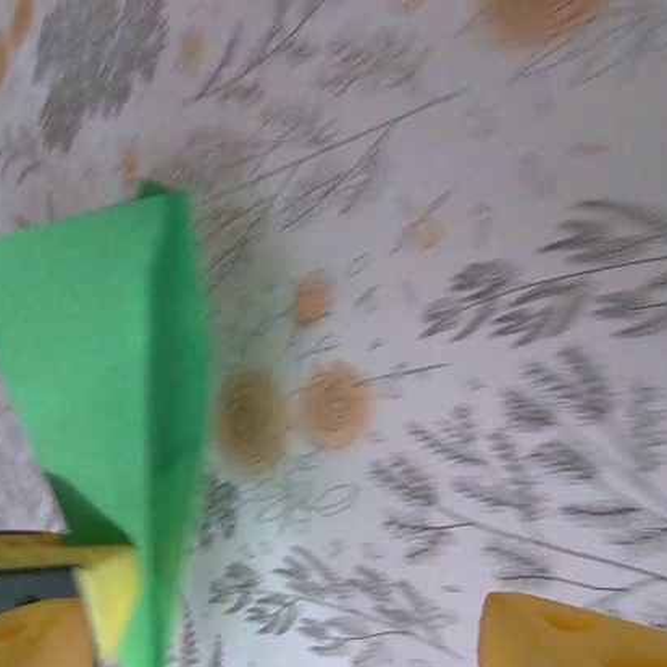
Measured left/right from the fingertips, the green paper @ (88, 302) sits 6.4 cm to the left.
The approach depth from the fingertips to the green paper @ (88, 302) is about 13.5 cm.
